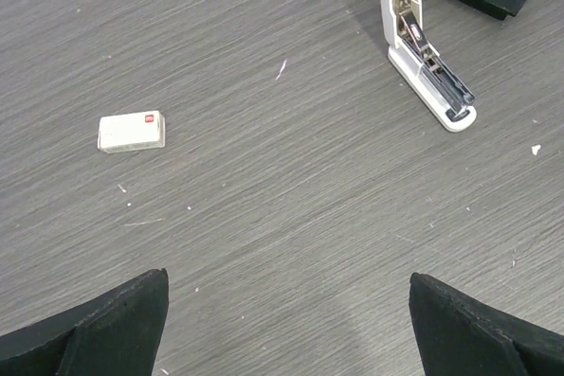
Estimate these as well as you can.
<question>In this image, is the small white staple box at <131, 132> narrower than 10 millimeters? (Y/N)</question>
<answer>N</answer>
